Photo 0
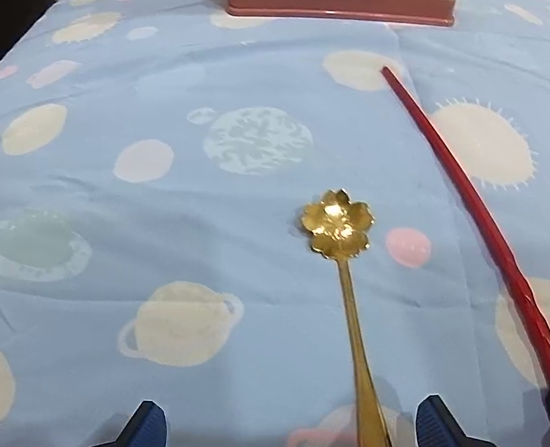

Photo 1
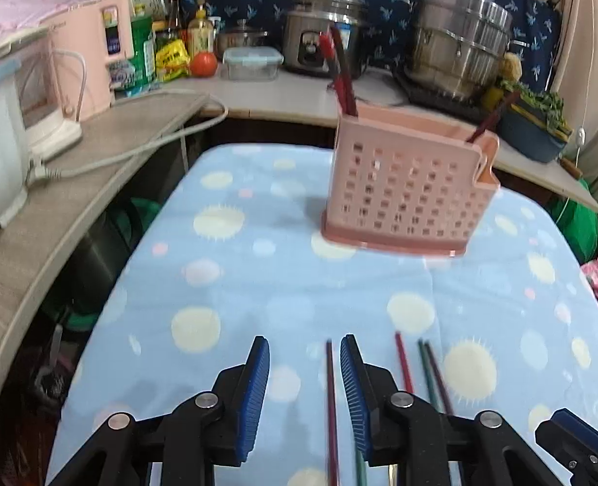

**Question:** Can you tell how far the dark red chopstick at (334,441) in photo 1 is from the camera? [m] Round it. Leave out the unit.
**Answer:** 0.18

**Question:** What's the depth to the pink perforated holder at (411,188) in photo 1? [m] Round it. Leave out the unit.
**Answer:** 0.28

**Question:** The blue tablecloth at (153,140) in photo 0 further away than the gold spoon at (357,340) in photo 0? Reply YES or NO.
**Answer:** YES

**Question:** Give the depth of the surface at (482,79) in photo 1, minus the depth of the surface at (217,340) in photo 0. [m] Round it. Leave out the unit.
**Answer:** 0.45

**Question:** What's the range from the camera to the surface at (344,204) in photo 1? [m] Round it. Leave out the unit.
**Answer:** 0.30

